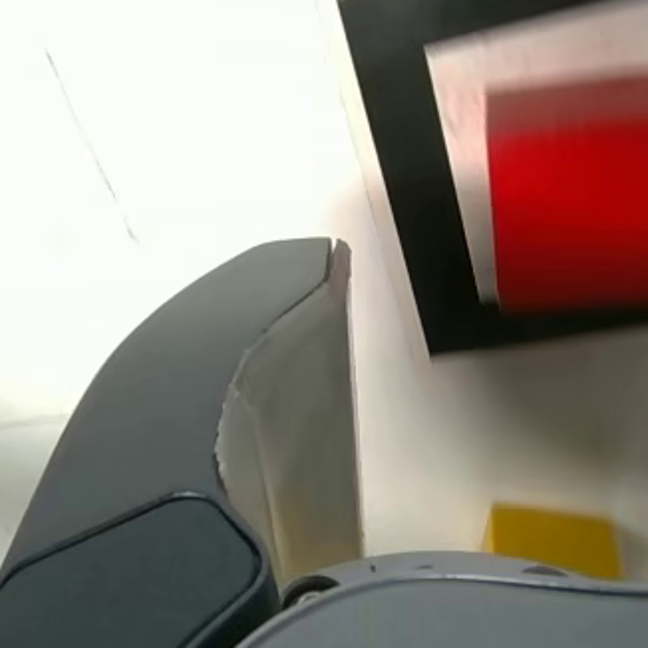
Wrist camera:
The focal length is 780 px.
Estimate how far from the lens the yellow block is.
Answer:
about 25.3 centimeters
